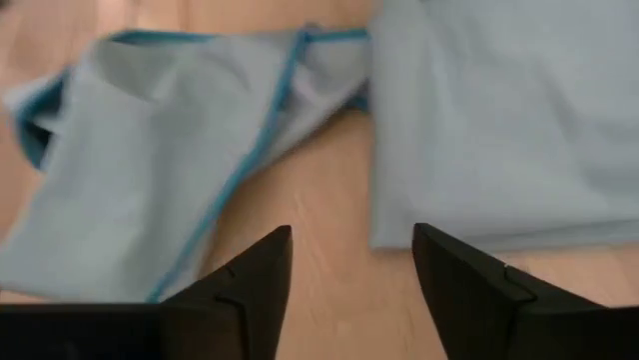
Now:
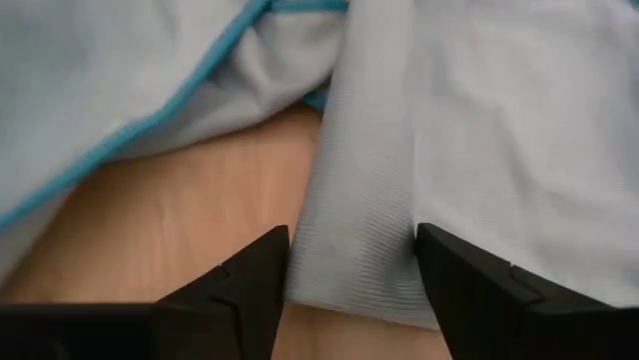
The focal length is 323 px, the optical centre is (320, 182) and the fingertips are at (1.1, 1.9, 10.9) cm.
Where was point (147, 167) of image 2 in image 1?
[265, 177]
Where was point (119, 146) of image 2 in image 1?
[239, 176]
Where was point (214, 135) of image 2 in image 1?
[293, 145]
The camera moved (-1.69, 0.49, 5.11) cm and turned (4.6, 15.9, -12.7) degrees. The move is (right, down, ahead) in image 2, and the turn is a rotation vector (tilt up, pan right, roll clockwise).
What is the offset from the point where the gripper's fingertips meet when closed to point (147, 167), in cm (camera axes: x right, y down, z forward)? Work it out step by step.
Same point in image 1: (265, 177)
Lens distortion: small, but the point shifts too little to triangulate reliably
Depth ~ 12.5 cm
Right of the camera = (x - centre x) * depth / focal length = (147 - 320) * 12.5 / 323 = -6.7 cm
Down from the camera = (y - centre y) * depth / focal length = (167 - 182) * 12.5 / 323 = -0.6 cm
Offset = (right, down, depth) - fingertips = (-6.7, -0.6, 12.5) - (1.1, 1.9, 10.9) = (-7.8, -2.5, 1.6) cm
Between the fingers? no
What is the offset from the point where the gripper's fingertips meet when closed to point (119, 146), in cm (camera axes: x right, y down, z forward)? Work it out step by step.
Same point in image 1: (239, 176)
Lens distortion: small, but the point shifts too little to triangulate reliably
Depth ~ 11.0 cm
Right of the camera = (x - centre x) * depth / focal length = (119 - 320) * 11.0 / 323 = -6.8 cm
Down from the camera = (y - centre y) * depth / focal length = (146 - 182) * 11.0 / 323 = -1.2 cm
Offset = (right, down, depth) - fingertips = (-6.8, -1.2, 11.0) - (1.1, 1.9, 10.9) = (-7.9, -3.1, 0.1) cm
Between the fingers? no
